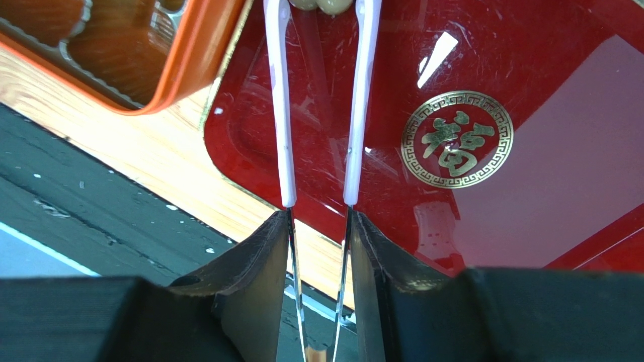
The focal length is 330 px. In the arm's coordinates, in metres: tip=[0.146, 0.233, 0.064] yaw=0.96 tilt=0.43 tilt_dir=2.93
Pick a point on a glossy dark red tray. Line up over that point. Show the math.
Glossy dark red tray: at (501, 185)
Spot straight below the gripper: (332, 170)
Error right in the picture ≈ 0.094 m
Error up in the picture ≈ -0.002 m
Picture right, in the arm's axes = (cos(yaw), sin(yaw)) = (cos(0.96), sin(0.96)) = (0.574, 0.819)
Picture up, in the arm's axes = (-sin(yaw), cos(yaw)) = (-0.819, 0.574)
Move = error right × picture right + error up × picture up = 0.094 × (0.574, 0.819) + (-0.002) × (-0.819, 0.574) = (0.056, 0.076) m
New position = tip + move = (0.146, 0.233) + (0.056, 0.076) = (0.202, 0.309) m
Distance to move = √(0.056² + 0.076²) = 0.094 m
Lined up before the move (within 0.02 m)? 0.094 ≥ 0.02, so no
